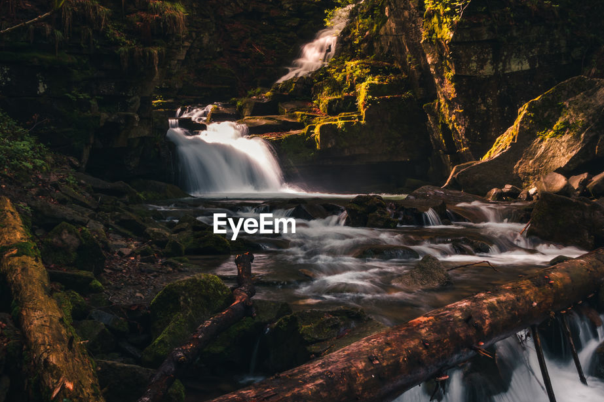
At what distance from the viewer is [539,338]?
476 centimetres

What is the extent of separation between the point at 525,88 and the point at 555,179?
467cm

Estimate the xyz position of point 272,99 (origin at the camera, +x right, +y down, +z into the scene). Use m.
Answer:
(-1.41, -4.95, 23.46)

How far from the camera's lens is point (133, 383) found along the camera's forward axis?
12.5 ft

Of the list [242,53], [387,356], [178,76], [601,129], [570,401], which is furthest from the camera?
[242,53]

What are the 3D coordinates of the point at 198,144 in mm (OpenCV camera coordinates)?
(-4130, -2255, 19220)

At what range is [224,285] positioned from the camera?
5.59 metres

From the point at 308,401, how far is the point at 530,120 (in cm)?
1522

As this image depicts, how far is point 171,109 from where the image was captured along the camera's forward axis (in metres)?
23.4

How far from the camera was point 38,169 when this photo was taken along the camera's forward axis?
10113 millimetres

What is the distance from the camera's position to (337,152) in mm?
19658

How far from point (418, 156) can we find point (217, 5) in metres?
14.9

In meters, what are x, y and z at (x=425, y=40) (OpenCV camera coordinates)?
(4.82, -6.21, 18.46)

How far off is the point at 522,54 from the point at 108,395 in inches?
679

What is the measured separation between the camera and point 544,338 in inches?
212

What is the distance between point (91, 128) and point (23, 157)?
3.07m

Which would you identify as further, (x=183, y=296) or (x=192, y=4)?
(x=192, y=4)

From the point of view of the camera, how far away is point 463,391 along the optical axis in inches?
179

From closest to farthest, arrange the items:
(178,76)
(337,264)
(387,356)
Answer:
1. (387,356)
2. (337,264)
3. (178,76)

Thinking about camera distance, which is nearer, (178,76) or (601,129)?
(601,129)

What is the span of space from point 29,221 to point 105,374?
398 cm

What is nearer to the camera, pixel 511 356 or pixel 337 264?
pixel 511 356

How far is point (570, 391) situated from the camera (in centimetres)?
472
